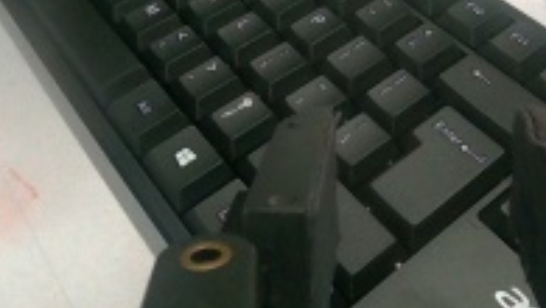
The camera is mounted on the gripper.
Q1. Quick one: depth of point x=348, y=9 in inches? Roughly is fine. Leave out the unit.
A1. 8

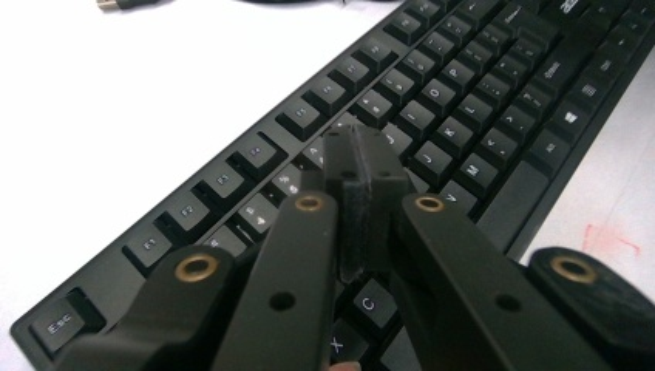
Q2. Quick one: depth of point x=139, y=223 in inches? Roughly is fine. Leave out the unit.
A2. 5

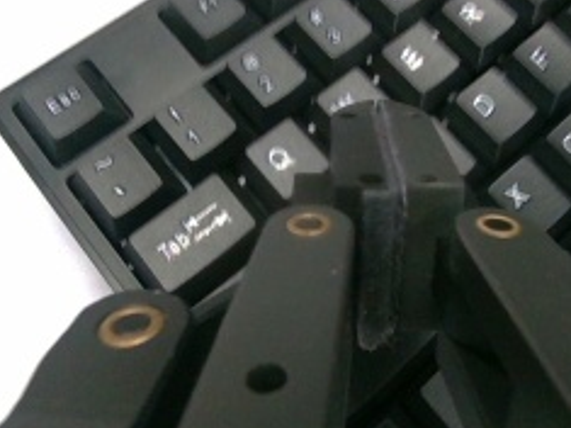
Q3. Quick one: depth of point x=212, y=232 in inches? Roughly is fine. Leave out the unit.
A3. 4

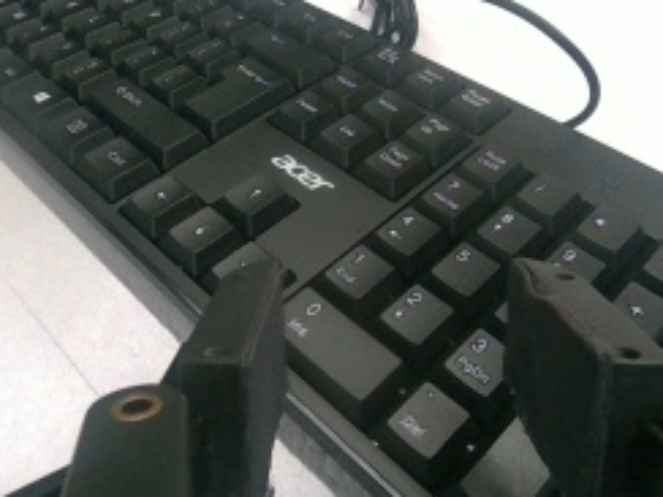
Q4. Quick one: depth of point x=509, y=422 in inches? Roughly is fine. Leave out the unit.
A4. 5

